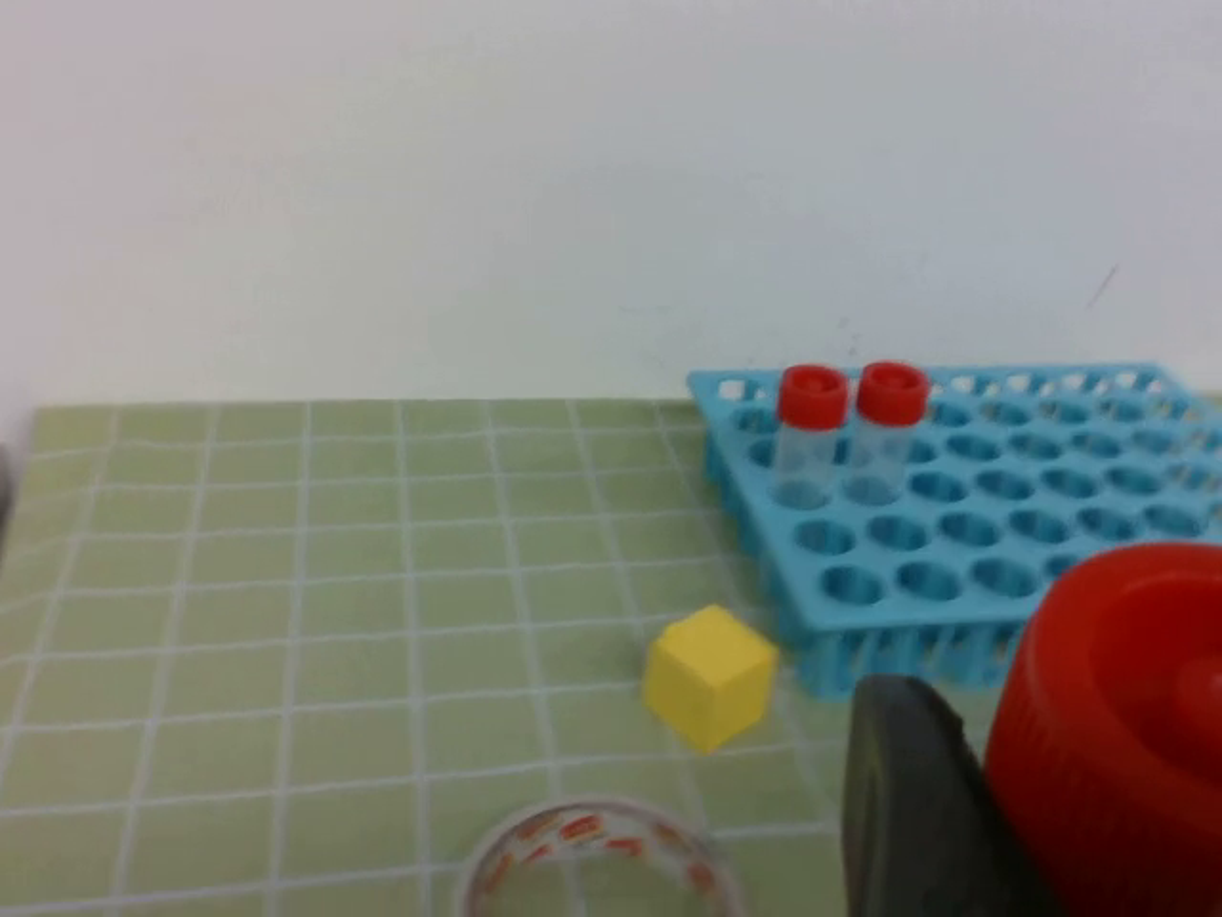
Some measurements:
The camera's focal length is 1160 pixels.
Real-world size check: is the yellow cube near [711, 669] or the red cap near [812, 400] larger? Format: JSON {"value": "yellow cube"}
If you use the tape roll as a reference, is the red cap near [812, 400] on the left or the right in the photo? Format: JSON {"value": "right"}
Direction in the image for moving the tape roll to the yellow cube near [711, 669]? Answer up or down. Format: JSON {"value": "up"}
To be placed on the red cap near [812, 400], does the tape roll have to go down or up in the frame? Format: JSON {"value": "up"}
